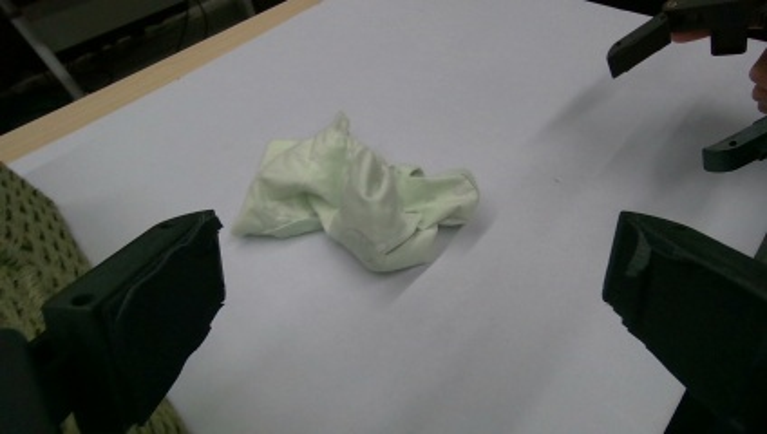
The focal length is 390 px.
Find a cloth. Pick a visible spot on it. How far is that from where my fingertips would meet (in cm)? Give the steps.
Where the fingertips would meet: pixel (417, 243), depth ≈ 11.4 cm
Cloth: pixel (326, 185), depth ≈ 26.6 cm
Ahead = object depth − fingertip depth = 26.6 − 11.4 = 15.2 cm
Right of the fingertips ≈ -4.8 cm
Down from the fingertips ≈ -2.9 cm
Straight-line distance = √(ahead² + right² + down²) = √(15.2² + (-4.8)² + (-2.9)²) = 16.2 cm
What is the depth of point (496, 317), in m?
0.231
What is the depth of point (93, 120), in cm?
41.2
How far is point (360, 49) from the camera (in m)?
0.423
